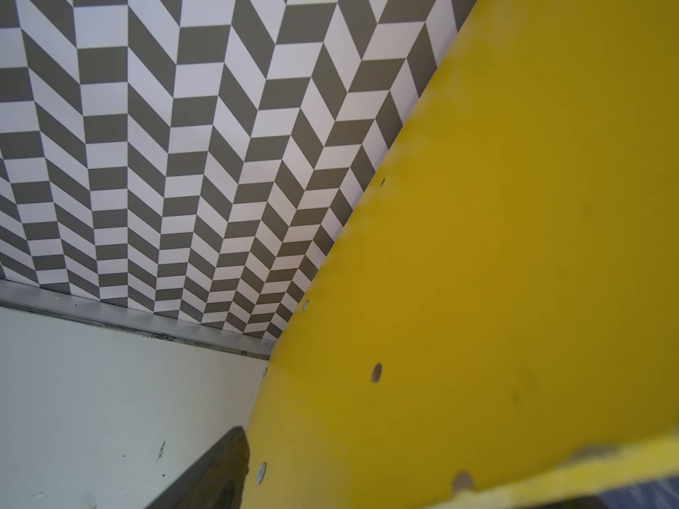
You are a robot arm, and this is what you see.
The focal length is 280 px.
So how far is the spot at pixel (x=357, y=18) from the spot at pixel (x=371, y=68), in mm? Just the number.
27
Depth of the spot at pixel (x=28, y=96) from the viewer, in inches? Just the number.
8.1
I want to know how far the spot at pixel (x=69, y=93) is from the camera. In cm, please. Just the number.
20.5
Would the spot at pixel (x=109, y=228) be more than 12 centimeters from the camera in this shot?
yes
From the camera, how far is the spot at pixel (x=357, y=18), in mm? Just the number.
181
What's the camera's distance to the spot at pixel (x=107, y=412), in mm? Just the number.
276
